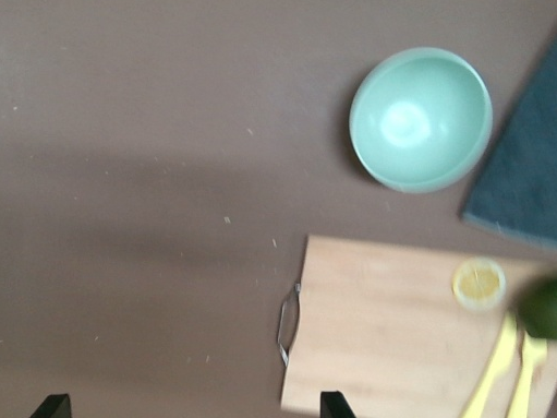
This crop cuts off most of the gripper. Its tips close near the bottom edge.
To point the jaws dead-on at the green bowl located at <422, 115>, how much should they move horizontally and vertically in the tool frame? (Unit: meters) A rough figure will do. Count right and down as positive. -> 0.23, -0.17
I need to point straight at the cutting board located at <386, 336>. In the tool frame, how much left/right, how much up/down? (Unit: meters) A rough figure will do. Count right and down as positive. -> 0.22, 0.10
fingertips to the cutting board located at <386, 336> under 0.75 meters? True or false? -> True.
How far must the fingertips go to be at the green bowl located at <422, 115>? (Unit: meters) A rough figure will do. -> 0.42
